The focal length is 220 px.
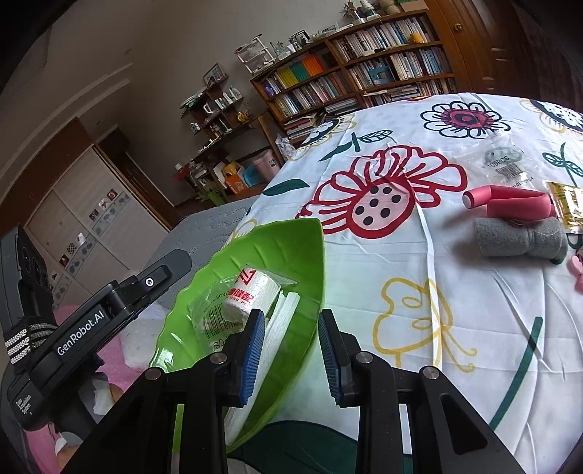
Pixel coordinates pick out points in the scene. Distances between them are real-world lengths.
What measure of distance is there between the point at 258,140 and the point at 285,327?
2.557m

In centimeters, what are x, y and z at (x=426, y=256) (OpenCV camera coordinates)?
(10.3, -0.1, 15.2)

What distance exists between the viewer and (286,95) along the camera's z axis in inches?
63.95

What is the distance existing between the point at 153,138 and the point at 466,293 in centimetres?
431.0

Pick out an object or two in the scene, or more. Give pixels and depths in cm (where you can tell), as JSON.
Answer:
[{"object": "gold packet", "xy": [568, 204]}, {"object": "bandage roll", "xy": [251, 295], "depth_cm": 17.0}, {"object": "red foam roller", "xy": [510, 204]}, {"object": "grey foam roller", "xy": [521, 237]}]

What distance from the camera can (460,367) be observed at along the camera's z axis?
95 mm

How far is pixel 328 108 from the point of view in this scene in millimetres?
1536

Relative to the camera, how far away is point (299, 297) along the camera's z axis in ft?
0.602

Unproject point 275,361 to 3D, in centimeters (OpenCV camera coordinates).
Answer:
(-1.4, 8.3, 16.4)

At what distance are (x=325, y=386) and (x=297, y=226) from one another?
132mm

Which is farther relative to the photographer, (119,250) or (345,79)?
(119,250)

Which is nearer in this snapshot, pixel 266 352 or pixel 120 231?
pixel 266 352

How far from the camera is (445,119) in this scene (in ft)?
0.787

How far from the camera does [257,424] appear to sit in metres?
0.099

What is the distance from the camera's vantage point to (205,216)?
159.2 cm

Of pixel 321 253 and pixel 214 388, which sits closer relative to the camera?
pixel 214 388

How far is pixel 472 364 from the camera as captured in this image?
91 millimetres

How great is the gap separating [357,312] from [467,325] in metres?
0.083
